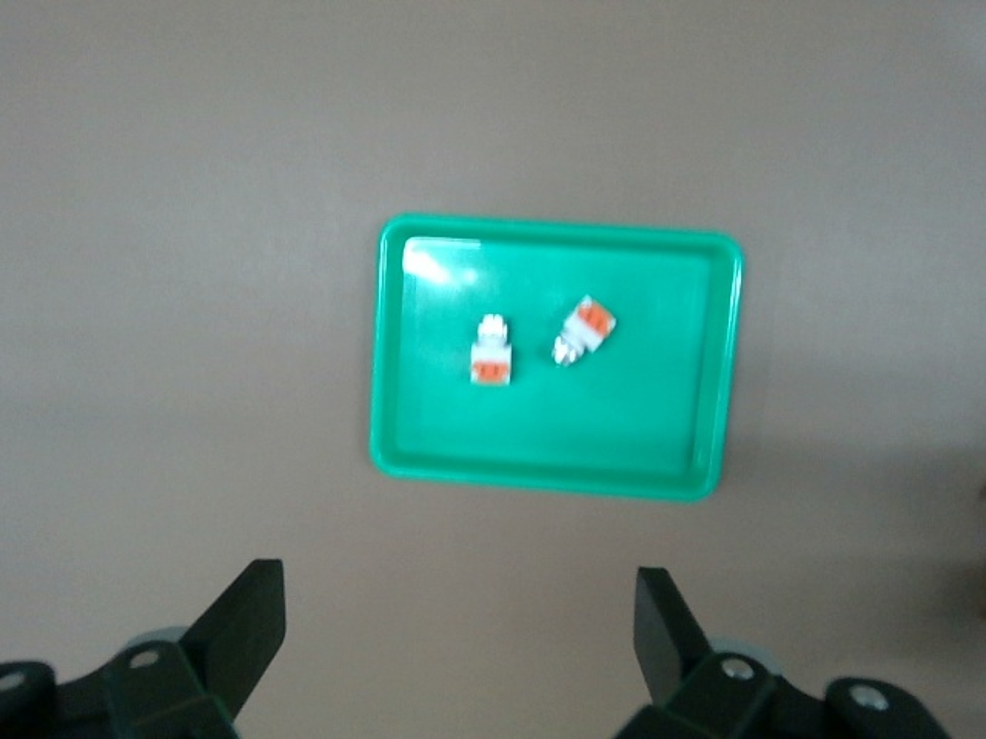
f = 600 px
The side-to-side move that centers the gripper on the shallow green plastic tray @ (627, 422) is 13.8 cm right.
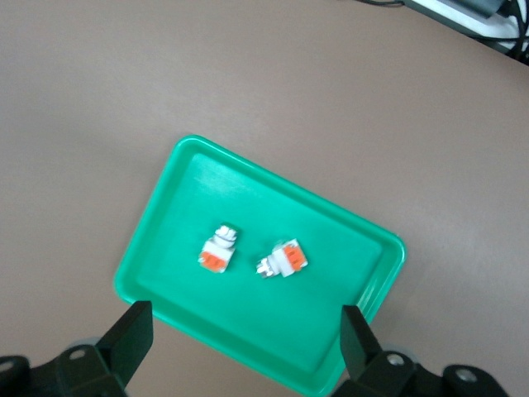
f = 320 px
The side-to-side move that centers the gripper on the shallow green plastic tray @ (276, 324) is 2.3 cm right.
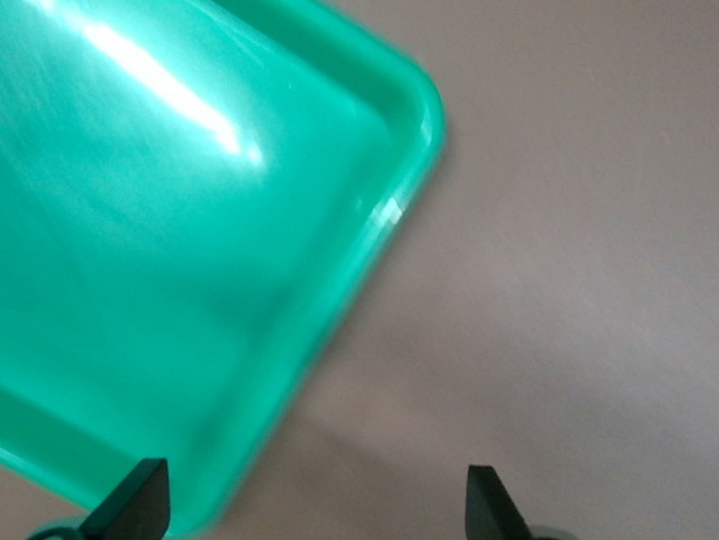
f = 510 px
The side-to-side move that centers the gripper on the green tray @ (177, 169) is 7.1 cm left.
